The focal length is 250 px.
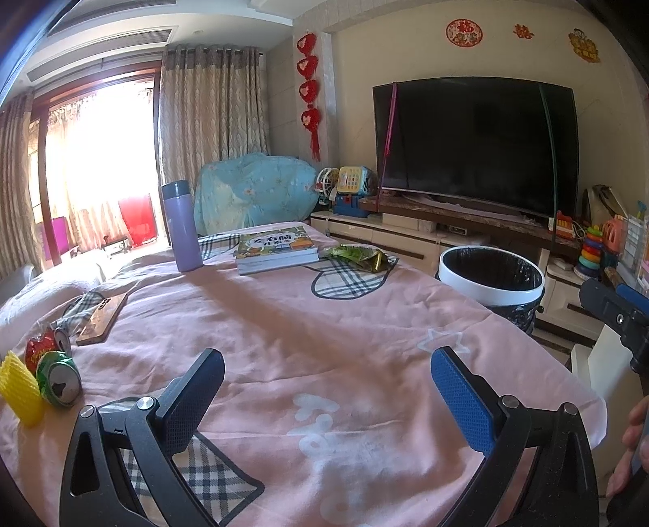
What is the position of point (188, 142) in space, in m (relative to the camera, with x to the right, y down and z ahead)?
(-1.344, -1.300, 1.857)

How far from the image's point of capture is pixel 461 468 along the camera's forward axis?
0.121 meters

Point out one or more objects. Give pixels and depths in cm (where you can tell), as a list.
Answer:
- pink tablecloth (284, 324): 30.5 cm
- red wrapper (39, 349)
- purple flask (181, 227): 45.4 cm
- TV (479, 138): 98.8 cm
- brown case (102, 318)
- black liner (491, 276): 44.6 cm

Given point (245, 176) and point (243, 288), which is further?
point (245, 176)

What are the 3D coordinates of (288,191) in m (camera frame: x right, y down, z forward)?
(-0.300, -0.640, 1.753)

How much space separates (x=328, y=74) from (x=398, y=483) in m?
2.290

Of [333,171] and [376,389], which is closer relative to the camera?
[376,389]

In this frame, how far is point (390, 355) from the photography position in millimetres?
243

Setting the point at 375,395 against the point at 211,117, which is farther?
the point at 211,117

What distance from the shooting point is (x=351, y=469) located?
0.448ft

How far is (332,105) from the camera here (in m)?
1.676

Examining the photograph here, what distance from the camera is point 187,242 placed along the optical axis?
0.471 meters

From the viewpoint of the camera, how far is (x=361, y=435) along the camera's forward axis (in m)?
0.163

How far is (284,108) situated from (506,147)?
2114 mm

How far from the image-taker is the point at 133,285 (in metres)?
0.435

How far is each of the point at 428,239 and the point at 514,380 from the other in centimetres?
111.9

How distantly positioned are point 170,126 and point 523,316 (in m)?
2.667

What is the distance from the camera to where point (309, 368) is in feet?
0.773
